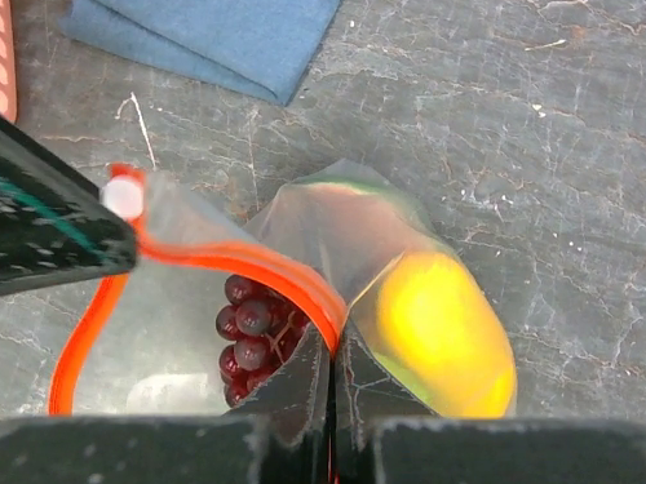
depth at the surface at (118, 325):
38 cm.
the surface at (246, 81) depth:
40 cm.
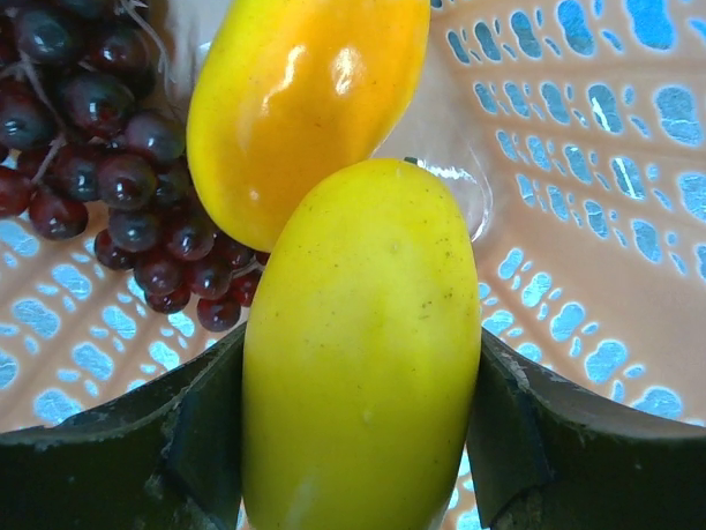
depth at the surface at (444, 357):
10 cm.
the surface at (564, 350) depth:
17 cm.
